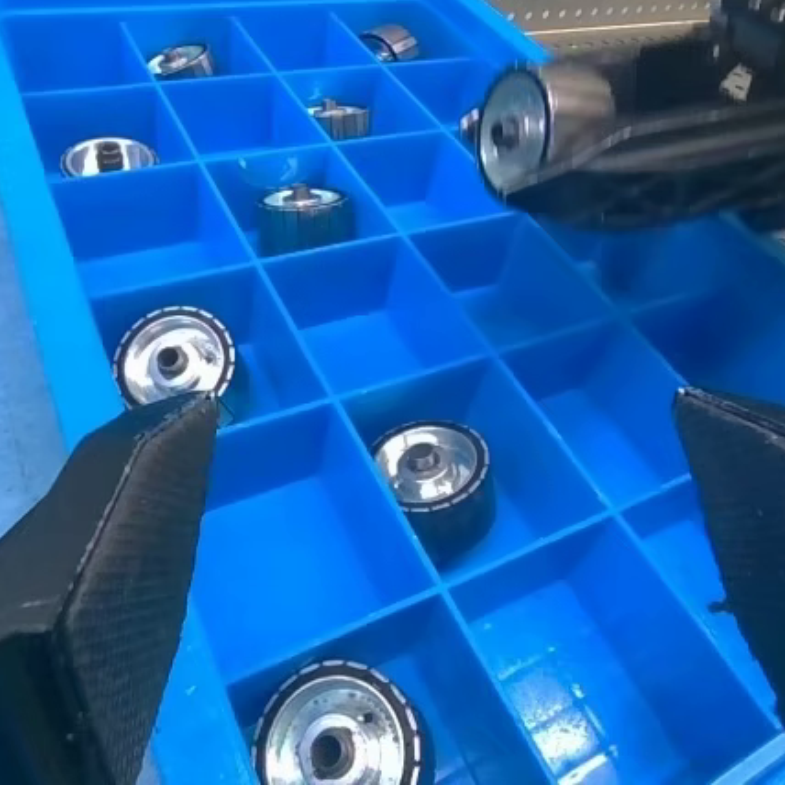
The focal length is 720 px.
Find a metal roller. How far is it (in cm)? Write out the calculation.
Pixel: (336, 725)
Endpoints: (257, 722), (422, 722)
Size in the image = 422 - 257 = 165 px
True size ≈ 3.4 cm
Depth = focal length · true size / size in the image = 720 · 3.4 / 165 = 14.8 cm
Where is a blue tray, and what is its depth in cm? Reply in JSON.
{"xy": [563, 655], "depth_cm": 18.4}
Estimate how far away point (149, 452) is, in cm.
7.9
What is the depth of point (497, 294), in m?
0.272
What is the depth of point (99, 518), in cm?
6.8
